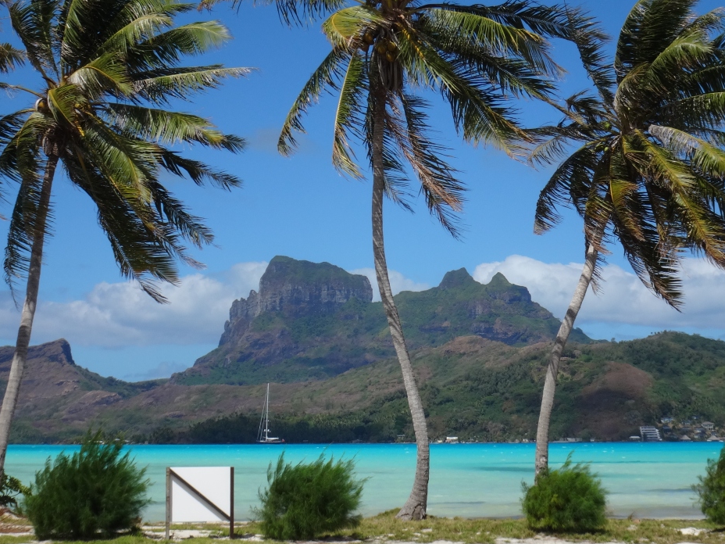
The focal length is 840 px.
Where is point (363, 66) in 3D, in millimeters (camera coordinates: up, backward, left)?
(3756, -15299, -25)

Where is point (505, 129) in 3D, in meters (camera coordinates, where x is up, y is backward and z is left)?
(2.52, -14.72, -2.53)

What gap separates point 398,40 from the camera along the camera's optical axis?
15228 millimetres

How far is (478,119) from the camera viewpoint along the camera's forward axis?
49.2 ft

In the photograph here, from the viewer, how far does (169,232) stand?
16.5m

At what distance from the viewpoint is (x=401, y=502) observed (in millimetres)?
26835

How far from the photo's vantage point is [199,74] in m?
15.9

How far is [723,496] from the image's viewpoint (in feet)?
46.6

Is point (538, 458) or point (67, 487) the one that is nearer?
point (67, 487)

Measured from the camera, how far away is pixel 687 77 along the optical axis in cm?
1604

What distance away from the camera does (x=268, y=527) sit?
12892 millimetres

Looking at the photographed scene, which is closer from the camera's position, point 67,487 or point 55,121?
point 67,487

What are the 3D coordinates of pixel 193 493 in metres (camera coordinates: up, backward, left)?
(-3.36, -12.99, 2.56)

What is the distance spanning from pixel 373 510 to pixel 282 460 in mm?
11950

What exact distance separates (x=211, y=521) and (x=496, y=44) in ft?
30.2

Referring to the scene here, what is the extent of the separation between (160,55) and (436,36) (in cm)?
541

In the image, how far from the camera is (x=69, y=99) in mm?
14066

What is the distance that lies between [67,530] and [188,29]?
9261mm

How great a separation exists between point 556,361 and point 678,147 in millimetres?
4625

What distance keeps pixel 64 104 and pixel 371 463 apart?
47967mm

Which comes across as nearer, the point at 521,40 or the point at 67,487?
the point at 67,487
